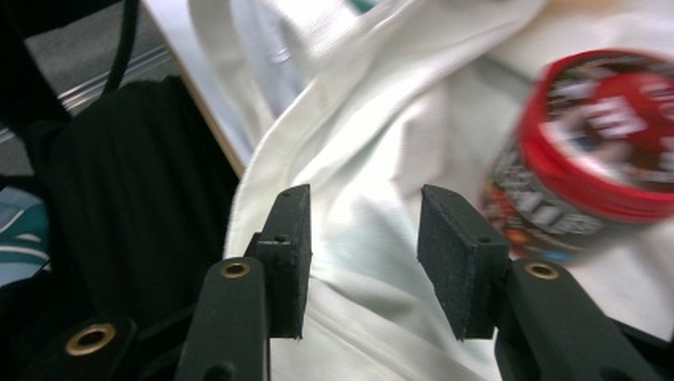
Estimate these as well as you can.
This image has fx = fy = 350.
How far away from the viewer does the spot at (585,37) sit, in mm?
around 184 millimetres
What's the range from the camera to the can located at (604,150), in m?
around 0.106 metres
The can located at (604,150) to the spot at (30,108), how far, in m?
around 0.467 metres
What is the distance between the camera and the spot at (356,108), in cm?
around 16.1 centimetres
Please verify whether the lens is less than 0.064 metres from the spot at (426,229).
no
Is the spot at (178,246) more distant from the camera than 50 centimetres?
no
